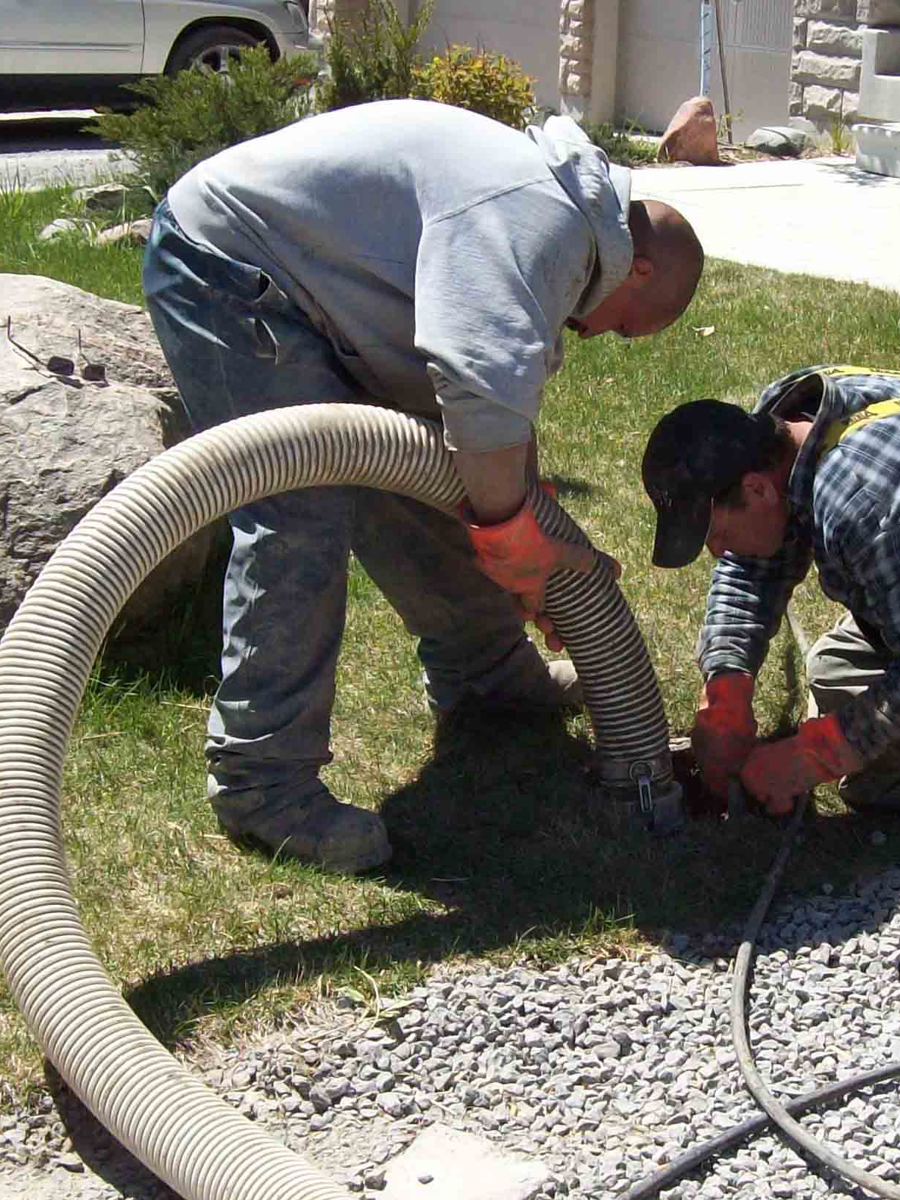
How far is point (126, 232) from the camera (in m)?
9.133
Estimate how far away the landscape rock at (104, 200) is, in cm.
999.2
